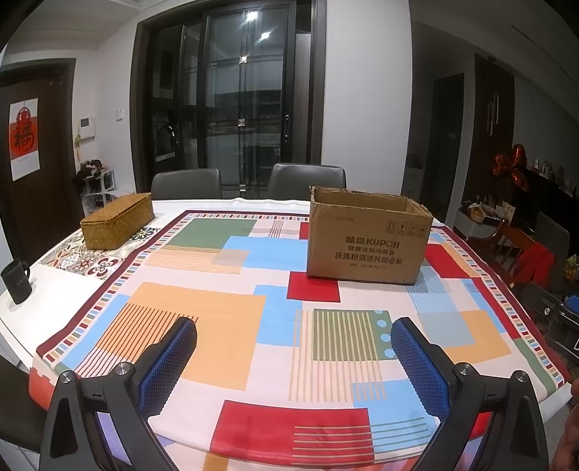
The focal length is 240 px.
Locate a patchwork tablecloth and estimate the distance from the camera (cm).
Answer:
(235,328), 34.0 cm

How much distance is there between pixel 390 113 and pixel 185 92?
60.94 inches

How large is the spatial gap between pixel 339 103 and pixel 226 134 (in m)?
0.846

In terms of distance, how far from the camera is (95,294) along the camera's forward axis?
0.373 metres

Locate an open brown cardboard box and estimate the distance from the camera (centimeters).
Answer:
[367,242], 41.3 centimeters

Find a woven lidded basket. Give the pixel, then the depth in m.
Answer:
[117, 220], 0.551 m

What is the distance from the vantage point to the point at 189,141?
1.712 metres

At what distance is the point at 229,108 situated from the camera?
1536 mm

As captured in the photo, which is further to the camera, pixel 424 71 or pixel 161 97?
pixel 424 71

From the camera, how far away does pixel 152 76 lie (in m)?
1.490

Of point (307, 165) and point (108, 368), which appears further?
point (307, 165)

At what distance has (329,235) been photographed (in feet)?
1.373

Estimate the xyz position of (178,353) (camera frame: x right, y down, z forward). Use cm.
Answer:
(-4.6, 4.8, 8.1)

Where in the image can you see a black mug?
(16,280)

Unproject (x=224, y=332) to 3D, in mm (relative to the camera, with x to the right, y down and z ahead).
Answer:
(-100, 147, 330)

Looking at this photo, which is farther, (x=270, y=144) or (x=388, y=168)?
(x=270, y=144)

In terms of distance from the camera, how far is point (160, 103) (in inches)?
66.77

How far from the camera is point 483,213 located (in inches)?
72.02

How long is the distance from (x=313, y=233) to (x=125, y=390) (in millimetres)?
390

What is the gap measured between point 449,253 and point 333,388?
1.769 ft

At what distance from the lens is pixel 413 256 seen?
1.346 ft
